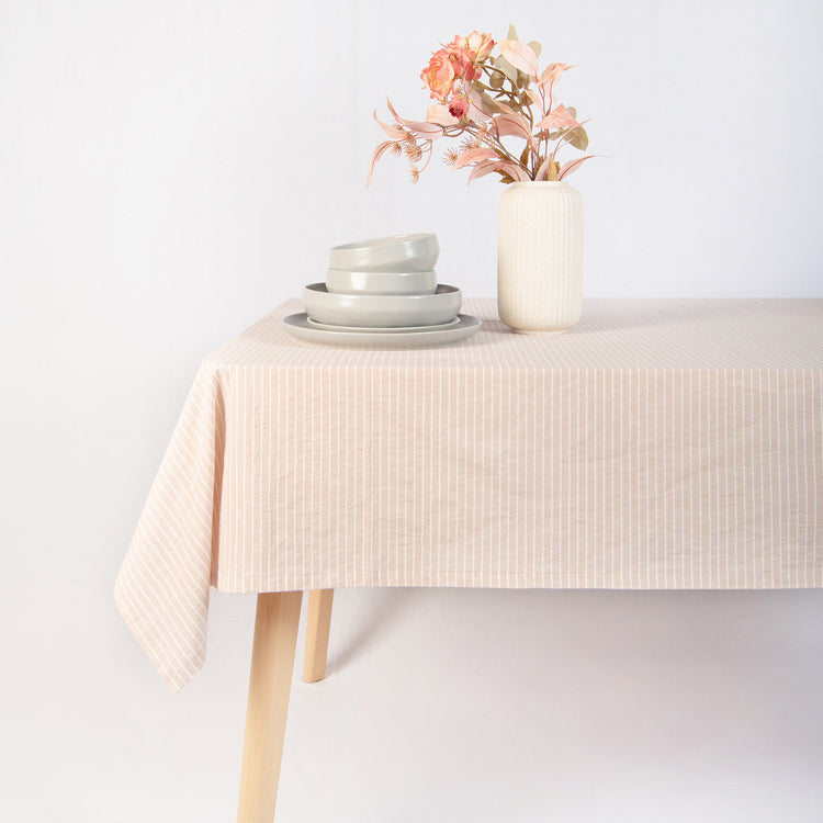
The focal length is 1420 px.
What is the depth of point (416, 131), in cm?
203.1
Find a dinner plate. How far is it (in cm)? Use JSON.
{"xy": [380, 336], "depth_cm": 189.1}
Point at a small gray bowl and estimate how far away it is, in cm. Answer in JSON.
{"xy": [381, 282], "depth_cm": 190.4}
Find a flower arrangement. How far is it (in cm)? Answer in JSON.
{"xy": [489, 112], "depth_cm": 203.0}
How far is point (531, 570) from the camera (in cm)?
180.9
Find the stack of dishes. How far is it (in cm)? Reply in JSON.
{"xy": [382, 297], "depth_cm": 189.4}
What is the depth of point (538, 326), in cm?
205.6
